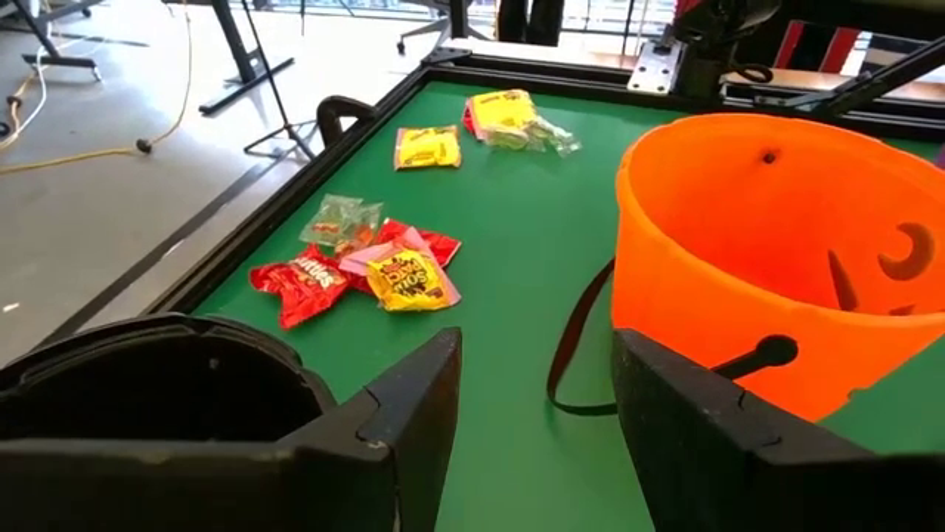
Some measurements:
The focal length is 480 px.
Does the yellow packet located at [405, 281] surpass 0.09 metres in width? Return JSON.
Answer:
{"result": false}
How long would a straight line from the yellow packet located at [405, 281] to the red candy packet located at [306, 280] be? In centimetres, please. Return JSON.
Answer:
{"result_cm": 8.4}
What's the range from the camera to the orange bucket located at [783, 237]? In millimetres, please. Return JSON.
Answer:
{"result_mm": 340}
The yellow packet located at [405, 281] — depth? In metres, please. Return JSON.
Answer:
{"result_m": 0.372}
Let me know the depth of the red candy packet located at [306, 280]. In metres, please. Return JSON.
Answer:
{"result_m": 0.386}
